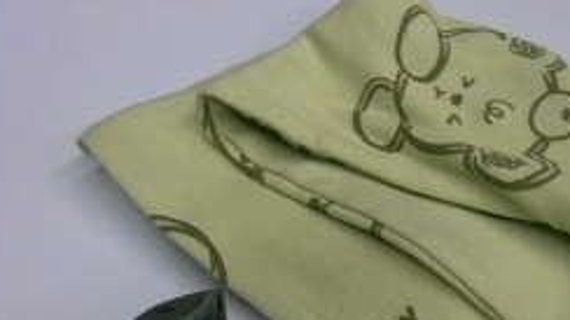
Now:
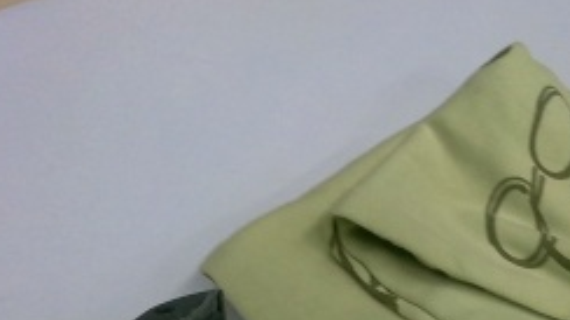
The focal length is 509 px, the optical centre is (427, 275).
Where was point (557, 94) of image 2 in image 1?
[424, 13]
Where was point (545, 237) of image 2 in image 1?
[403, 124]
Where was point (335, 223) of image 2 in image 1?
[206, 103]
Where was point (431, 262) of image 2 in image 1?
[294, 139]
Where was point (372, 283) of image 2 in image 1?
[242, 160]
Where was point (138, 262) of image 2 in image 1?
[24, 146]
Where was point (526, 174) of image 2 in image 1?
[391, 75]
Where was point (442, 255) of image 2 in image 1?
[306, 135]
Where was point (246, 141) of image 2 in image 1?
[140, 55]
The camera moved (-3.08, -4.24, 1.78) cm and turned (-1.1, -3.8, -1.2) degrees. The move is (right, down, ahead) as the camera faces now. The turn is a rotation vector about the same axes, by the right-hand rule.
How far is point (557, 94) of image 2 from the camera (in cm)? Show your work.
Match in image 1: (424, 13)
Lens distortion: small
Corrected for the turn = (424, 13) rotated by (1.1, 3.8, 1.2) degrees = (464, 0)
Disparity in y = 0 − 94 = -94 px
Pixels from centre = 0 − 275 = -275 px
Depth = (focal length × move down − pixels from centre × move ahead) / disparity = (509 × (-4.24) − (-275) × 1.78) / (-94) = (-2158.16 − (-489.5)) / (-94) = -1668.66 / (-94) = 17.8 cm
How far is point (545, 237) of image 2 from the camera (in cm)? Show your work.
Match in image 1: (403, 124)
Lens distortion: small
Corrected for the turn = (403, 124) rotated by (1.1, 3.8, 1.2) degrees = (440, 113)
Disparity in y = 113 − 237 = -124 px
Pixels from centre = 113 − 275 = -162 px
Depth = (focal length × move down − pixels from centre × move ahead) / disparity = (509 × (-4.24) − (-162) × 1.78) / (-124) = (-2158.16 − (-288.36)) / (-124) = -1869.8 / (-124) = 15.1 cm
